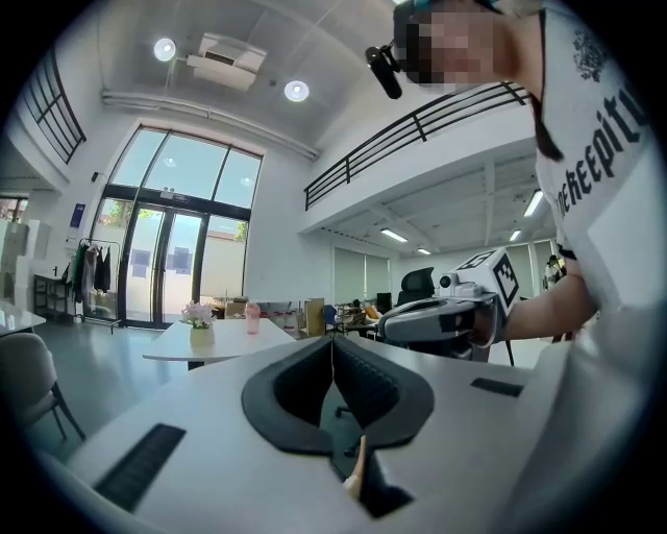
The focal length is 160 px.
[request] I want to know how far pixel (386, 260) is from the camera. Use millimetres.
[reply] The distance from the camera to pixel (386, 260) is 6244 millimetres.
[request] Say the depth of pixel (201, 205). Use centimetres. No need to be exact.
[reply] From where the picture was taken, pixel (201, 205) is about 268 centimetres away.
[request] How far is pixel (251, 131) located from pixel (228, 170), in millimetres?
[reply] Pixel (251, 131) and pixel (228, 170) are 1156 millimetres apart.
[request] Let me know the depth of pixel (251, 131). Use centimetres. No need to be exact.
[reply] The distance from the camera to pixel (251, 131) is 299 centimetres.
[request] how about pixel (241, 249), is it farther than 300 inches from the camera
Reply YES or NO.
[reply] NO
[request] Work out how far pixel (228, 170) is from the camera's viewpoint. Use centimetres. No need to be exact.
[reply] The z-distance from the camera to pixel (228, 170) is 308 centimetres.
